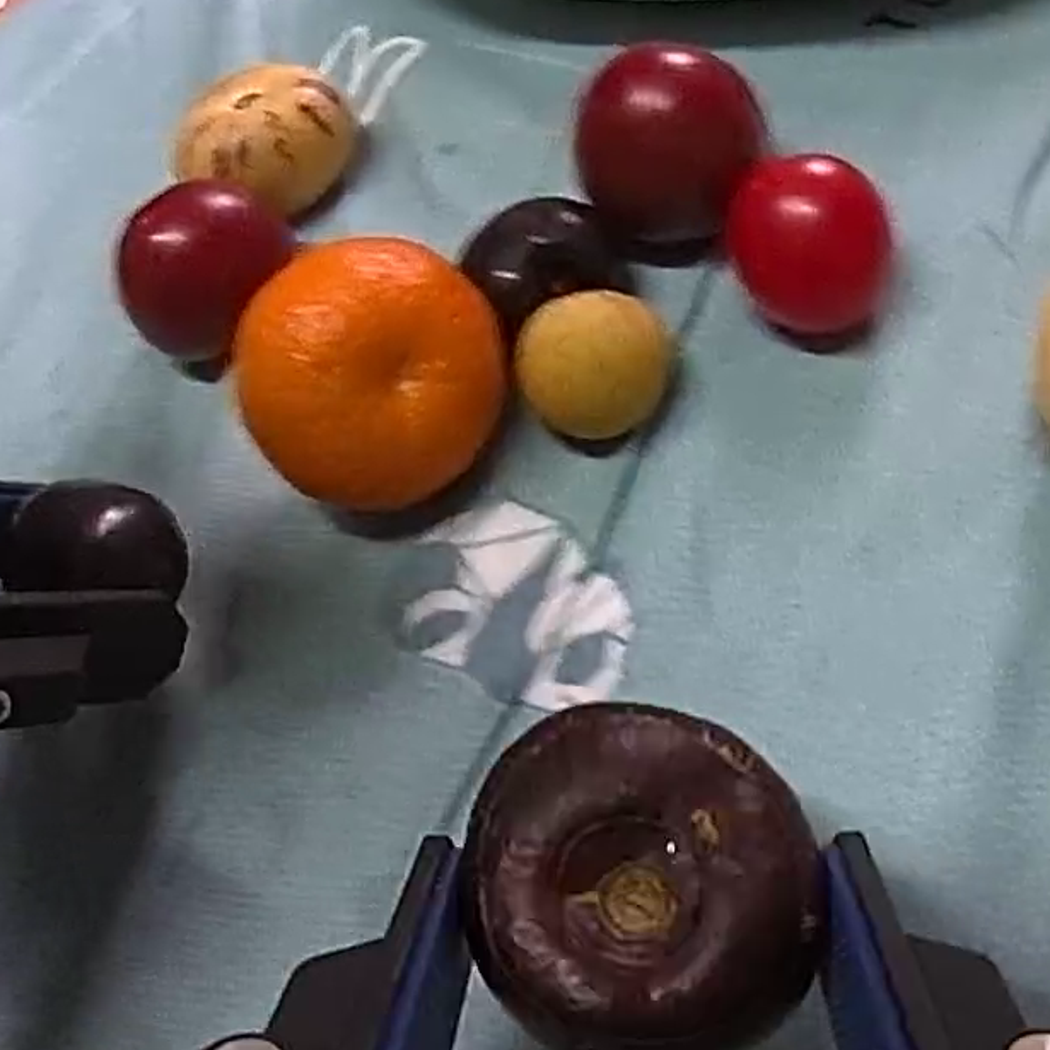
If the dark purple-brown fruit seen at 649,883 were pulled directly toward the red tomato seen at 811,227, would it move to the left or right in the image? Right
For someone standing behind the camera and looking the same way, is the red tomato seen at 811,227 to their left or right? Right
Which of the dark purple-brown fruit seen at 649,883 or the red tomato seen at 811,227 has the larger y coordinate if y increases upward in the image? The red tomato
